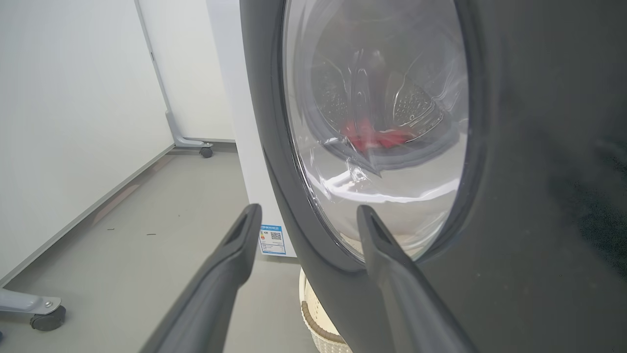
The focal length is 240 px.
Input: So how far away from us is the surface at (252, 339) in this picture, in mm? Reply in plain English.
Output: The surface at (252, 339) has a depth from the camera of 469mm.
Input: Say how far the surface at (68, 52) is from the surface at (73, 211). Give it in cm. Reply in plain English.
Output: The distance separating the surface at (68, 52) and the surface at (73, 211) is roughly 53.9cm.
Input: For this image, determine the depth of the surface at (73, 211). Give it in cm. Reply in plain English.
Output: The camera is separated from the surface at (73, 211) by 82.4cm.
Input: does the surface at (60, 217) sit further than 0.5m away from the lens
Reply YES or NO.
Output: YES
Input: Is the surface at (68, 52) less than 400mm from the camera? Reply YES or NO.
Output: NO
